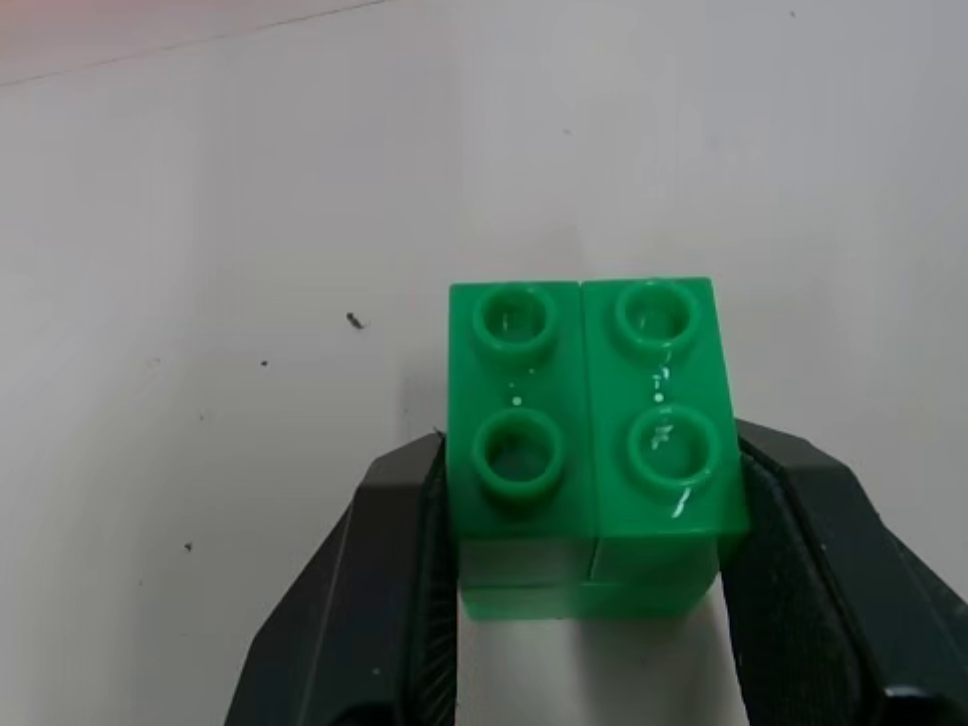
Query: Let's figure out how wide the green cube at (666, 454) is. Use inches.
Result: 0.6
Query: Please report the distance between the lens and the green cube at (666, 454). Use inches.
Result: 3.4
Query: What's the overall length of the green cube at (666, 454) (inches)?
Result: 1.4
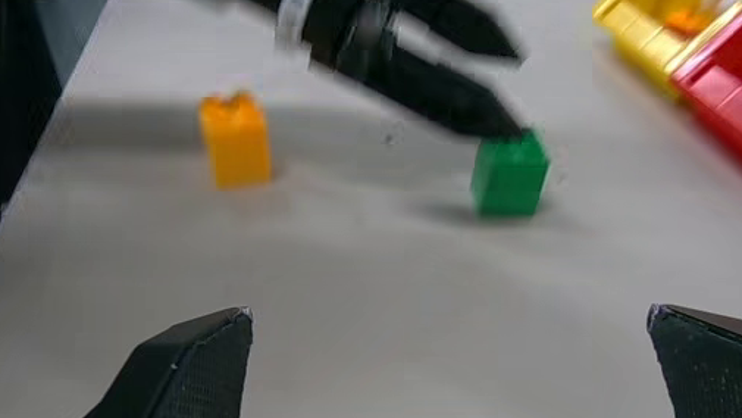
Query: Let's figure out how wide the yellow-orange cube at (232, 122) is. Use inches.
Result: 1.2
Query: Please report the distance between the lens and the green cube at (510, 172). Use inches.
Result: 11.4
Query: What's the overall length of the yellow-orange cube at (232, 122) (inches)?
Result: 1.7
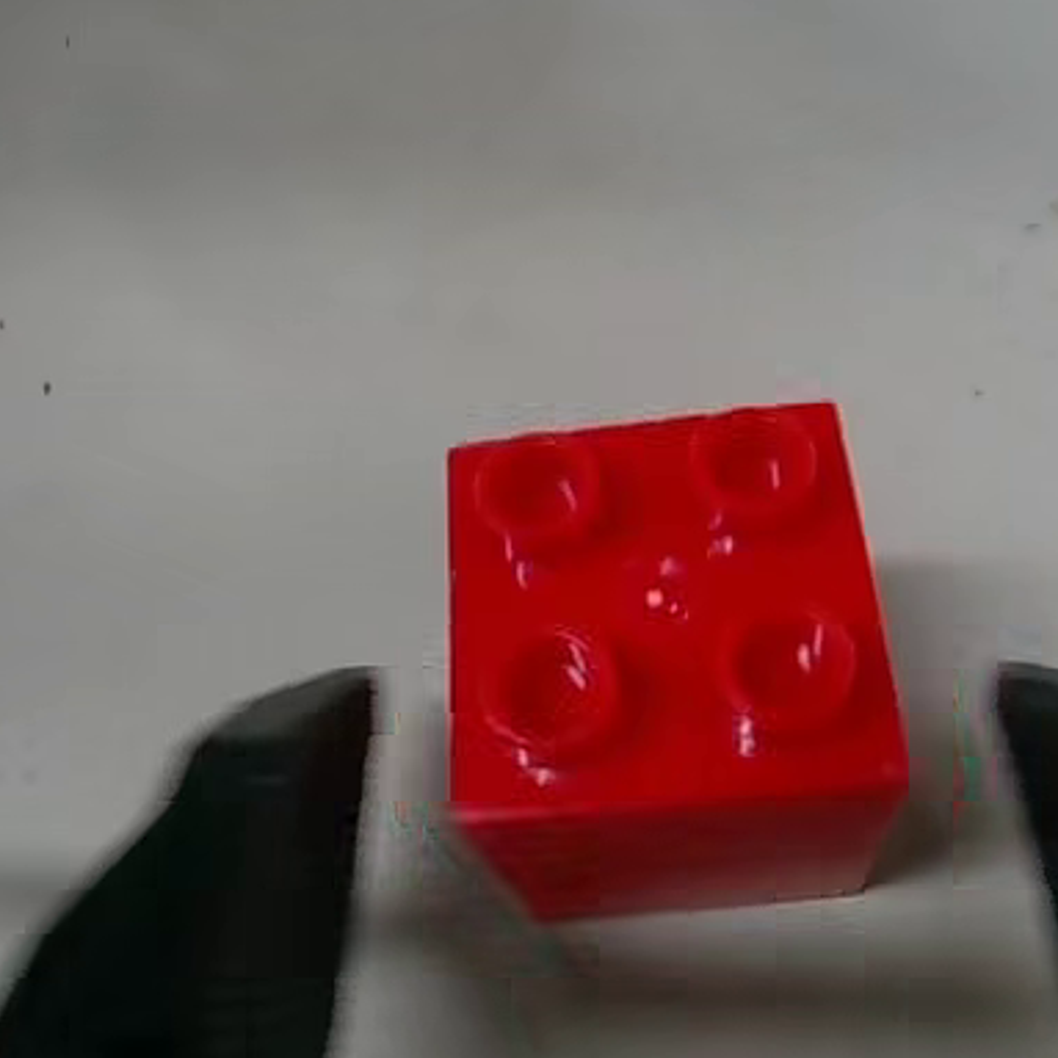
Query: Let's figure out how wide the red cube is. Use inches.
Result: 1.3
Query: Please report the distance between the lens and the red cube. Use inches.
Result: 3.1
